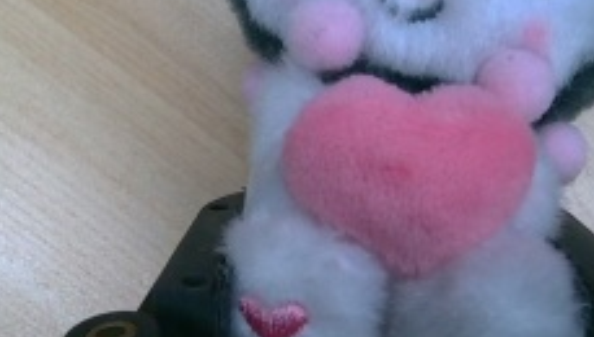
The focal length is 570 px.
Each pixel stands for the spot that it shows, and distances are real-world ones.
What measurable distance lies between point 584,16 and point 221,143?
9.9 centimetres

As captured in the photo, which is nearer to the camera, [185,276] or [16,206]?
[185,276]

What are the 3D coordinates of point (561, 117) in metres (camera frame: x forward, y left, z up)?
(0.076, -0.036, 0.007)

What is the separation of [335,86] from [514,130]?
0.021m

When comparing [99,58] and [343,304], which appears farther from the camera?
[99,58]

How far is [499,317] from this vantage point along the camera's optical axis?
0.060 meters

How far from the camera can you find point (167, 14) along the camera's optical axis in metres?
0.154

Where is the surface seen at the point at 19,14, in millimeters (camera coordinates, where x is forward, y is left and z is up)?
(153, 71, 39)

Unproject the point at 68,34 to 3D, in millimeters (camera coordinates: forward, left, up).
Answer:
(152, 58, 34)

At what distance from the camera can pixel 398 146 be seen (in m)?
0.061

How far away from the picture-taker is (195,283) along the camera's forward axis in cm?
7.7

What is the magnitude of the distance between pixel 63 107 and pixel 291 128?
0.099m

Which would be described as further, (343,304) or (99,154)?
(99,154)

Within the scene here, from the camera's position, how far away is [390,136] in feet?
0.203

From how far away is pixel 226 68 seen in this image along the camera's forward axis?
152 millimetres

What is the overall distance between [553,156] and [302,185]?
3.5 cm

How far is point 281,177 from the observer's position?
2.81 inches

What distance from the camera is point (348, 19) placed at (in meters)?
0.068

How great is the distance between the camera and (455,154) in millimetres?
61

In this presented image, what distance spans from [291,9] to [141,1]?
0.094 metres

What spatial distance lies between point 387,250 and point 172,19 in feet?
0.363
